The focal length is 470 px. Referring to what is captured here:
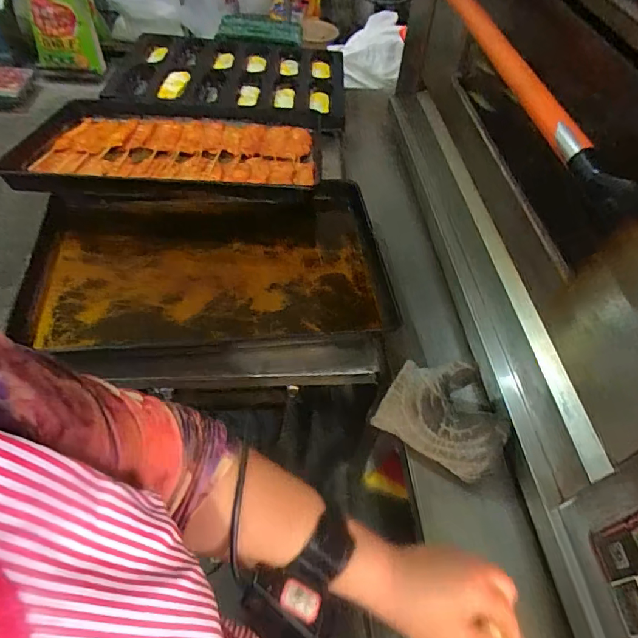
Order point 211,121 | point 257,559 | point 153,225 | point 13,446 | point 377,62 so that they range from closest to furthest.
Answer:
1. point 13,446
2. point 257,559
3. point 153,225
4. point 211,121
5. point 377,62

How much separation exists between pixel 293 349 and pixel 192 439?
1.443 ft

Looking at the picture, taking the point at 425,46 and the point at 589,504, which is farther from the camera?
the point at 425,46

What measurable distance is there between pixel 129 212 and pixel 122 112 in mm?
348

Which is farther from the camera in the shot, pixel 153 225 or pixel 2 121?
pixel 2 121

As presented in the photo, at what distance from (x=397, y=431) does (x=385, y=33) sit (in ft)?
4.645

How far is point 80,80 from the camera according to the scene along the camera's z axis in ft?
7.970

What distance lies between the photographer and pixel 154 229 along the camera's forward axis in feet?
3.298

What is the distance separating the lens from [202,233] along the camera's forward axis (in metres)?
1.010

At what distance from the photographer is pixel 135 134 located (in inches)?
41.79

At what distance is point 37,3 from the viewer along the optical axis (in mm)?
2124

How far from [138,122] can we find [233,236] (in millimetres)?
359

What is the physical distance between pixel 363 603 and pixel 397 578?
0.107ft

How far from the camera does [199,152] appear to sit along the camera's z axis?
1018mm

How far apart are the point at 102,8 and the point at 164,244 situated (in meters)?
2.058

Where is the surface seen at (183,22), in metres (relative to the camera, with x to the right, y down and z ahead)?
(-0.673, -1.472, 2.323)

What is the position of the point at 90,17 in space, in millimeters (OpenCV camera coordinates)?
(-1119, -1477, 2298)

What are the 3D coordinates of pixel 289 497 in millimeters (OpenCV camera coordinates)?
(-24, 144, 377)

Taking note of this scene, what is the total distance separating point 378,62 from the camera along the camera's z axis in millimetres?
1538

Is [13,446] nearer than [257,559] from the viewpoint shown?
Yes

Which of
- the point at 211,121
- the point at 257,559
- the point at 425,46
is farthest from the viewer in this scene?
the point at 425,46

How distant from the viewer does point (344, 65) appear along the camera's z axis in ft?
4.918

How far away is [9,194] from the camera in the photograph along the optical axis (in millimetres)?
2016
